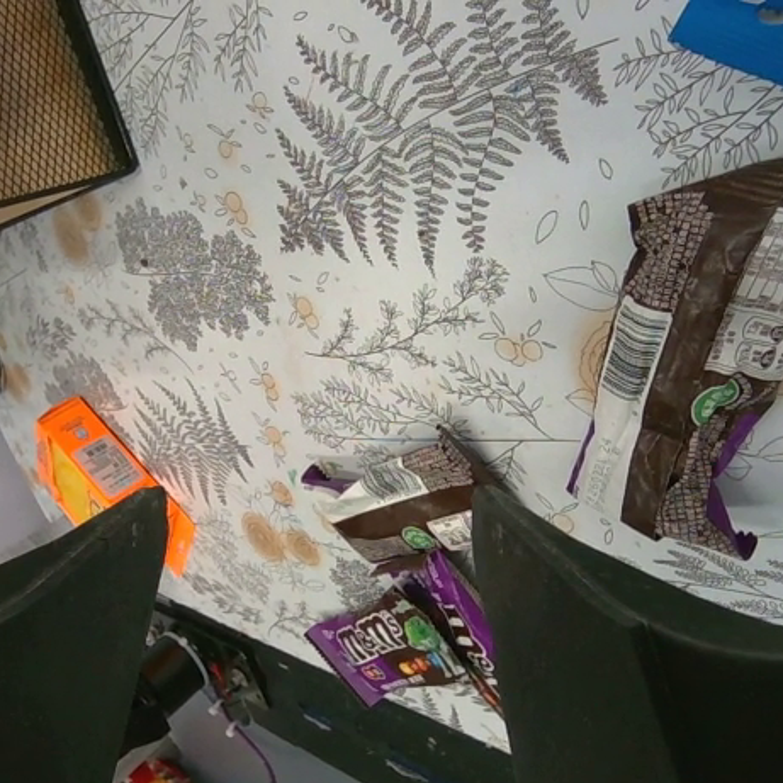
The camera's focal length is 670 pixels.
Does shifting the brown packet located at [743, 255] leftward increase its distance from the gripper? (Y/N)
N.
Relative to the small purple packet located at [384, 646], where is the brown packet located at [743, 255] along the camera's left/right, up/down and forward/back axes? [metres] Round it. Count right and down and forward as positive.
(0.07, -0.17, -0.21)
